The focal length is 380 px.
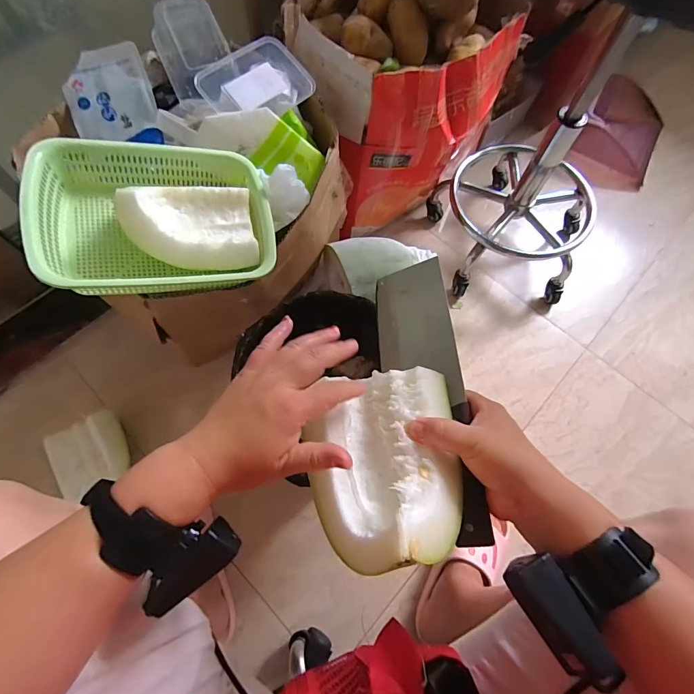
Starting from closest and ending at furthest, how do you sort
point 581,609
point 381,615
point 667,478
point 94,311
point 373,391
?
point 581,609 → point 373,391 → point 381,615 → point 667,478 → point 94,311

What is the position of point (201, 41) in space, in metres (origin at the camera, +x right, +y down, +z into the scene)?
(-0.241, -0.507, 0.629)

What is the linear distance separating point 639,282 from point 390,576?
34.56 inches

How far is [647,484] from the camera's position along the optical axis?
73.3 cm

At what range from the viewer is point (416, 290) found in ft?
1.442

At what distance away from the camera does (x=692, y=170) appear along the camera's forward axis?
1.113 meters

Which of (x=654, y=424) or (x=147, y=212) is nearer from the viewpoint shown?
(x=147, y=212)

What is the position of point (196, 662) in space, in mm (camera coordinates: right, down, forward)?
(-134, 283, 341)

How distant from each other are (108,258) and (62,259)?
5.1 cm

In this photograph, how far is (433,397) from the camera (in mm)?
353

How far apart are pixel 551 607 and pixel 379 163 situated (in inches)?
28.40

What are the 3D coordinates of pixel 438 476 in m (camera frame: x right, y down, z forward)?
(0.075, 0.105, 0.310)

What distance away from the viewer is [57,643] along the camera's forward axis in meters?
0.237

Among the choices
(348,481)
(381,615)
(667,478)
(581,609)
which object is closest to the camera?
(581,609)

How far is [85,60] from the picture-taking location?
1.918 ft

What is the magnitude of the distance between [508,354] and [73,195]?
0.819 m

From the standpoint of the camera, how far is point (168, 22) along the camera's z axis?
1.968 ft

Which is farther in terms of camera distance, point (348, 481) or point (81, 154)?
point (81, 154)

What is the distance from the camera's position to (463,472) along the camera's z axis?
0.329 metres

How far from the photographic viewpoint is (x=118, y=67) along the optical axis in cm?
59.1

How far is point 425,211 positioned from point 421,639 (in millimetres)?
887

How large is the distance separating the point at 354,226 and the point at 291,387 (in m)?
0.647

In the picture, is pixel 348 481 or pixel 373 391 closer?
pixel 348 481
